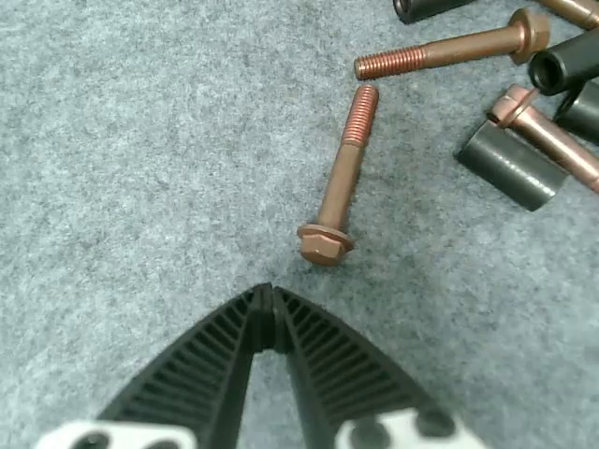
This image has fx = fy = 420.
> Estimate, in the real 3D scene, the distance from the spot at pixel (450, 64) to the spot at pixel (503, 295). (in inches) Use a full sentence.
The straight-line distance between the spot at pixel (450, 64) and the spot at pixel (503, 295) is 3.8 in.
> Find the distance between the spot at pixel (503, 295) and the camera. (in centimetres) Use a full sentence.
In this image, the depth of the spot at pixel (503, 295) is roughly 15.2 cm.
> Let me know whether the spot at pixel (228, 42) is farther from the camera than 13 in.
No.
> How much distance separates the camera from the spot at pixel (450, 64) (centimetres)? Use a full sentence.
Looking through the camera, the spot at pixel (450, 64) is about 17.7 cm away.
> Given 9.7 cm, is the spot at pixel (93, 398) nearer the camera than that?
No.
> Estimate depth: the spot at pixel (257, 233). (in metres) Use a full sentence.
Looking through the camera, the spot at pixel (257, 233) is about 0.162 m away.
